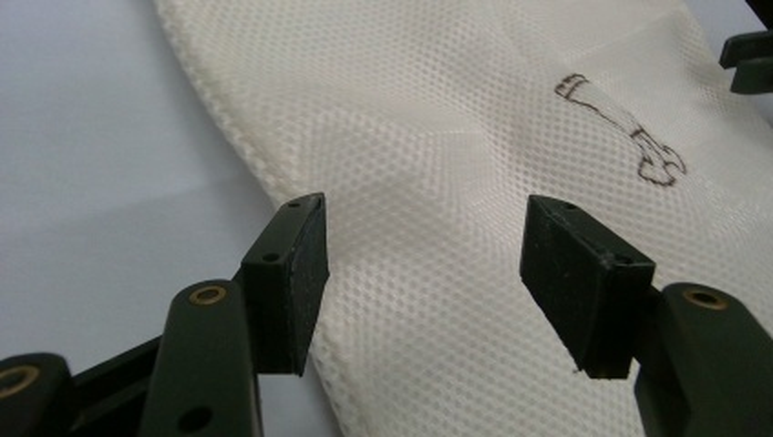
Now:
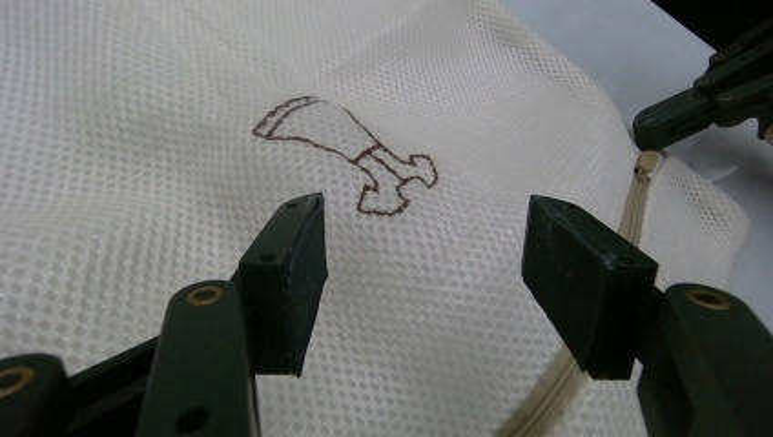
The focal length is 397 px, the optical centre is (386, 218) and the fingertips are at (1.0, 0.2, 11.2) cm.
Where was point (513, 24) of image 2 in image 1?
[706, 62]
